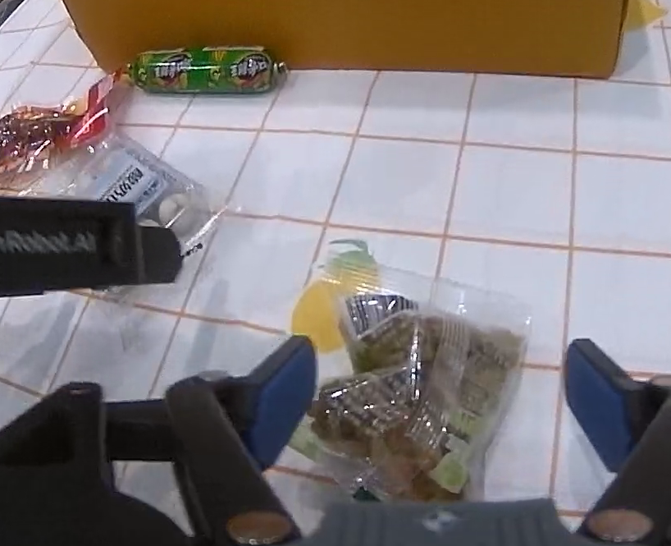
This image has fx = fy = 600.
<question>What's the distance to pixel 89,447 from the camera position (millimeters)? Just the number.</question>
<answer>75</answer>
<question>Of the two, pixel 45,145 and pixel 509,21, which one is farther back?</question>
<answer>pixel 45,145</answer>
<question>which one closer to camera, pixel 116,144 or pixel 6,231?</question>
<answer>pixel 6,231</answer>
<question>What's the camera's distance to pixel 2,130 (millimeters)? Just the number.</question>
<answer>307</answer>
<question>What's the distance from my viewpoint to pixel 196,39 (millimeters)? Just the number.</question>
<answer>299</answer>
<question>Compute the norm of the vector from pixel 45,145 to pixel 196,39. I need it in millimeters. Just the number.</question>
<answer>97</answer>
